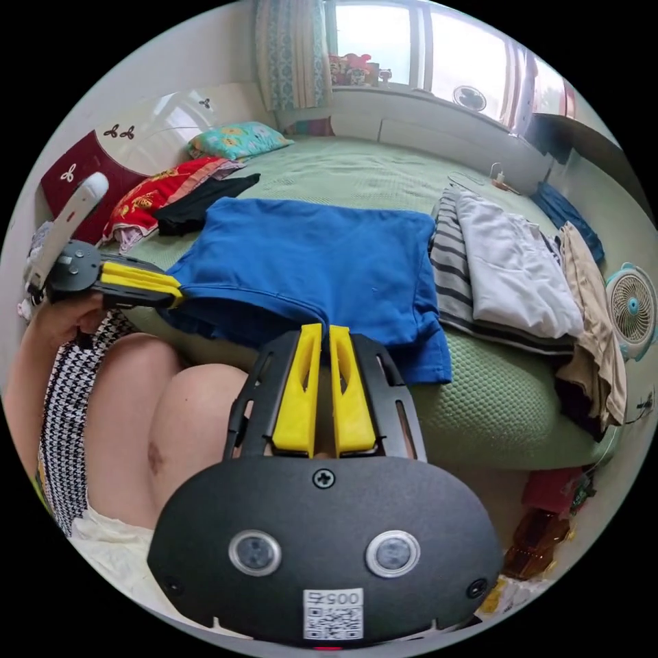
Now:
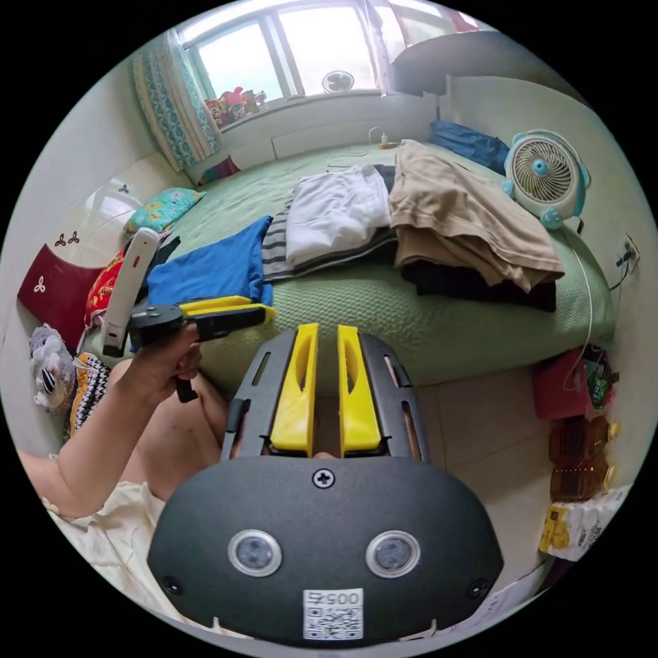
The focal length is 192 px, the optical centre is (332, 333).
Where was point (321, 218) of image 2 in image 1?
[509, 271]
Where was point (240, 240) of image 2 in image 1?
[376, 223]
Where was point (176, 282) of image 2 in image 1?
[256, 233]
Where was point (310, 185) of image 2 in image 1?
[484, 210]
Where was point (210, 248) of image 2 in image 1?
[319, 209]
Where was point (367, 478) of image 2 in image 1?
on the gripper
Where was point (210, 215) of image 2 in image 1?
[306, 167]
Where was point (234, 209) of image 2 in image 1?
[344, 173]
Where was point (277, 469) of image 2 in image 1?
on the gripper
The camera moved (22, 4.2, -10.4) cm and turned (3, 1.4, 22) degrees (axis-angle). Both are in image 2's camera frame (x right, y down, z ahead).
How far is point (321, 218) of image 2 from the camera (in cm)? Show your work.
Same point in image 1: (509, 271)
Lens distortion: too large to triangulate
Estimated depth ≈ 31.3 cm
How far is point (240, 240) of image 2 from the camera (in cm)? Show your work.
Same point in image 1: (376, 223)
Lens distortion: too large to triangulate
Estimated depth ≈ 41.0 cm
